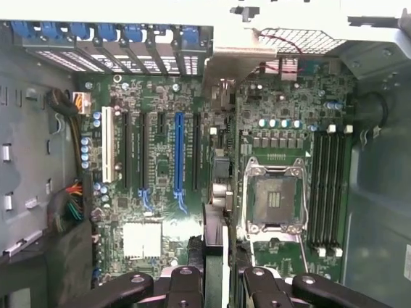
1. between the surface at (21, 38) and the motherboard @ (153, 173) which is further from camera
The motherboard @ (153, 173)
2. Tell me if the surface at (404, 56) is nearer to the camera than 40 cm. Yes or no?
Yes
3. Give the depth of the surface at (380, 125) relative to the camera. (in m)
0.292 m
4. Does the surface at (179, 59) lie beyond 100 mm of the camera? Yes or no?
Yes
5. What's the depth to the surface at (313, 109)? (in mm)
339 mm
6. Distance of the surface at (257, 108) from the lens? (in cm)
33.6 cm
